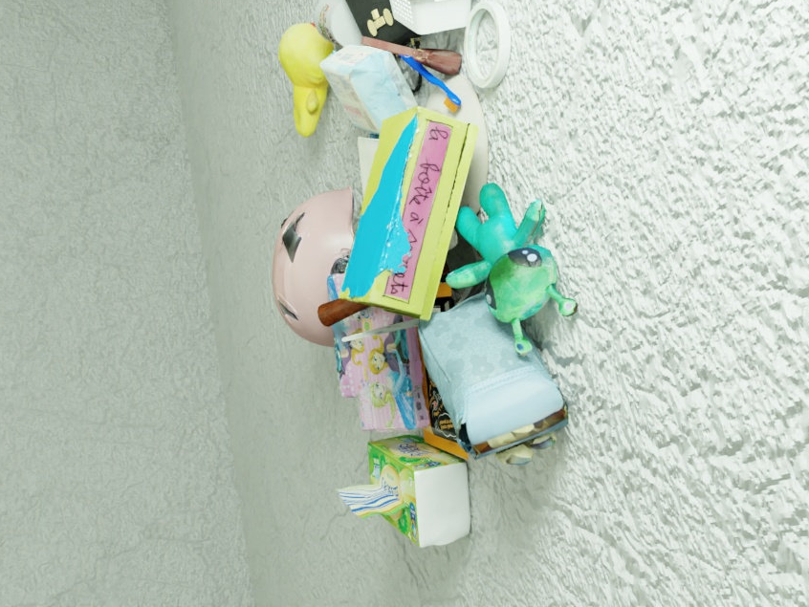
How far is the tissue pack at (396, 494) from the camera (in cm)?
118.8
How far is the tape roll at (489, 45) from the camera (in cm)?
96.7
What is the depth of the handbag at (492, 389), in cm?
92.5
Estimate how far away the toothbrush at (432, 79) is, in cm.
107.0
